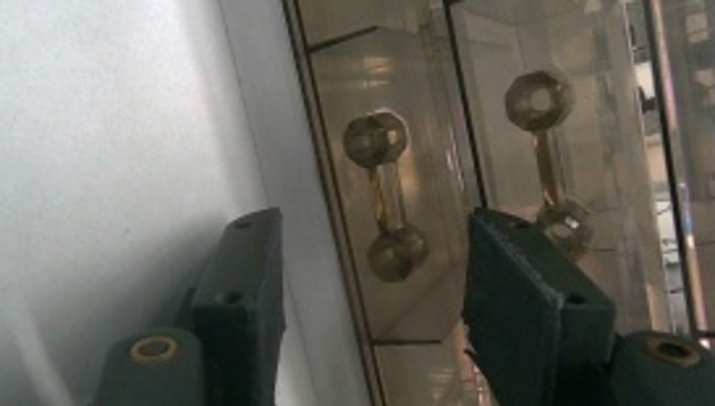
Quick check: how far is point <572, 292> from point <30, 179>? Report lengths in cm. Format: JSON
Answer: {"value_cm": 7.1}
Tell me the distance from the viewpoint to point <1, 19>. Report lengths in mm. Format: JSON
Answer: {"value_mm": 73}
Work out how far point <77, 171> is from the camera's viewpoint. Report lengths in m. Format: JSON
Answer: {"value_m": 0.080}
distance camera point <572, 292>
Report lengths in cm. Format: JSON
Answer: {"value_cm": 7.0}
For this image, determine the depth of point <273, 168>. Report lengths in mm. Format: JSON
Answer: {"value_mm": 120}
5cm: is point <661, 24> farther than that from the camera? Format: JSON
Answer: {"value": true}
